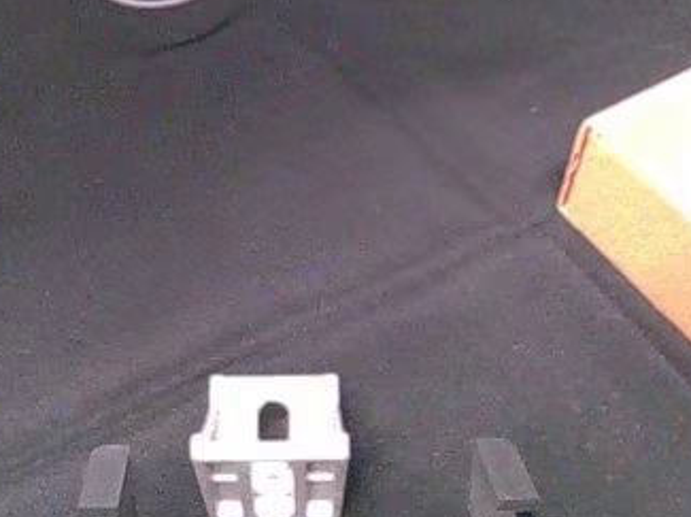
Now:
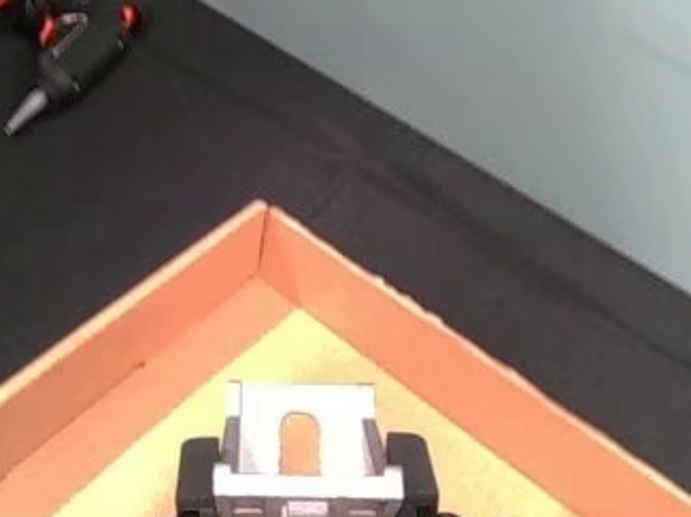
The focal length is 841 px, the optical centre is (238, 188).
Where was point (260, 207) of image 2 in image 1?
out of view
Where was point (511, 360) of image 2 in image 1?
out of view
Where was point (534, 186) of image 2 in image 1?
out of view
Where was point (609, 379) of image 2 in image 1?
out of view
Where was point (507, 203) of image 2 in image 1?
out of view
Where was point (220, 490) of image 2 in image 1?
on the gripper
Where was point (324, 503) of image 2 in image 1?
moved
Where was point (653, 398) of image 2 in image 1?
out of view
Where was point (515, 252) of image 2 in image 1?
out of view
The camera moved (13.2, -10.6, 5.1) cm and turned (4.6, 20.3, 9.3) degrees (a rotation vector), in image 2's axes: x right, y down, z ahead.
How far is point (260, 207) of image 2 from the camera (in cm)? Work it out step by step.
Match in image 1: out of view, so can't triangulate
Estimated depth ≈ 32.9 cm
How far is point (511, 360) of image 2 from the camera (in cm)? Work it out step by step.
Match in image 1: out of view, so can't triangulate
Estimated depth ≈ 33.8 cm
